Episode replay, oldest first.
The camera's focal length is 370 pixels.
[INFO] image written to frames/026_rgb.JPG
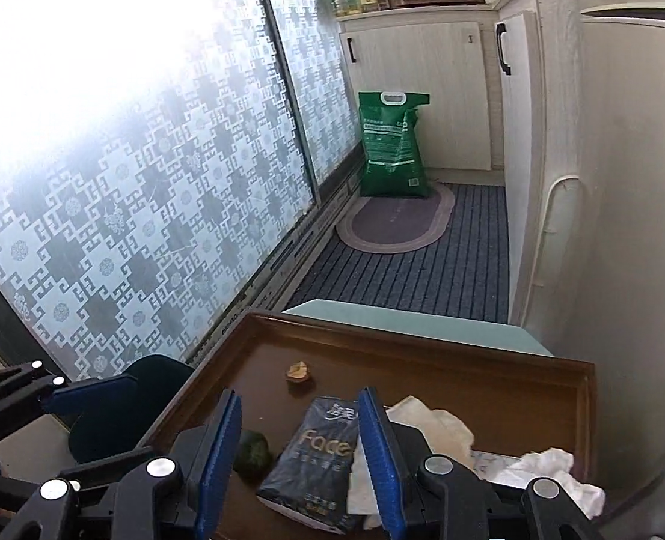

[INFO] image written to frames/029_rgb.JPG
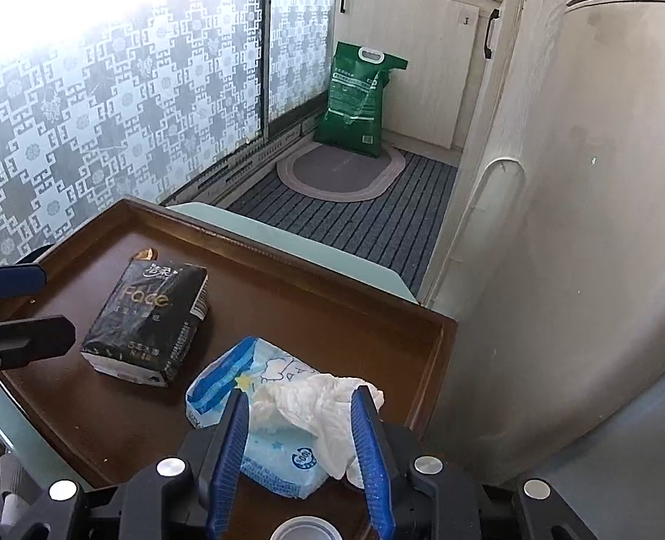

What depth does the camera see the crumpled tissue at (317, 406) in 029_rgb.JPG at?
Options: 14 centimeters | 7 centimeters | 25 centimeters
14 centimeters
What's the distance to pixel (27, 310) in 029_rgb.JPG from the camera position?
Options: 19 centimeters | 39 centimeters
19 centimeters
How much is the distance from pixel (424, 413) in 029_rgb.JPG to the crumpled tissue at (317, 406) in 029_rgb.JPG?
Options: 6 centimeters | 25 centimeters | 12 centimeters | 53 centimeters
6 centimeters
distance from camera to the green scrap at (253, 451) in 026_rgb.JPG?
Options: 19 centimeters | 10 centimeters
19 centimeters
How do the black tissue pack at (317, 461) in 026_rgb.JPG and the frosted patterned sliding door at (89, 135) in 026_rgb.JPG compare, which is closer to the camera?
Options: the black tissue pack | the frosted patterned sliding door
the black tissue pack
